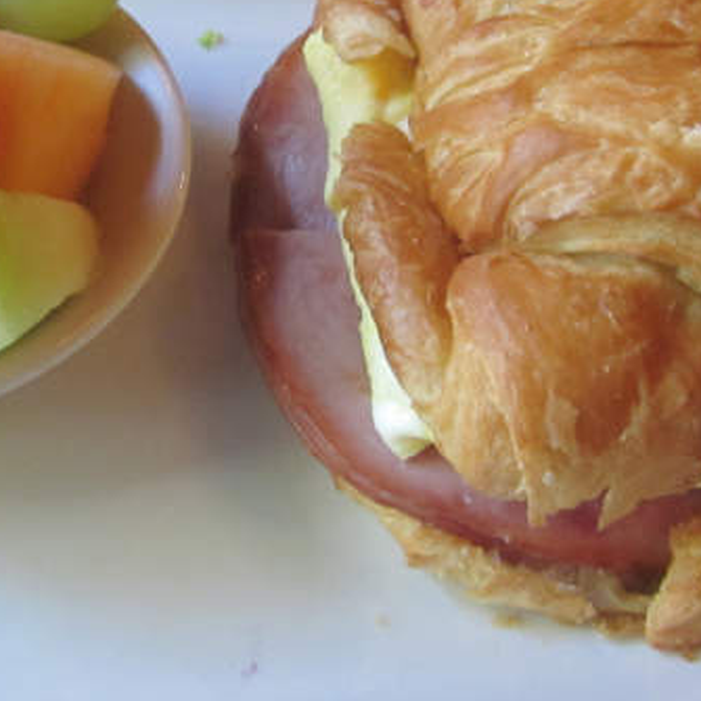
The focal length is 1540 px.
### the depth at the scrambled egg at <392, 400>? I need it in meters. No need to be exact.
0.25 m

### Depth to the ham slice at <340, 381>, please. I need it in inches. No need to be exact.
10 in

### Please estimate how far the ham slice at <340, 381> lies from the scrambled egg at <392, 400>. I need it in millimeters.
13 mm

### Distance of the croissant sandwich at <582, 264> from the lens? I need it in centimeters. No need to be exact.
23 cm

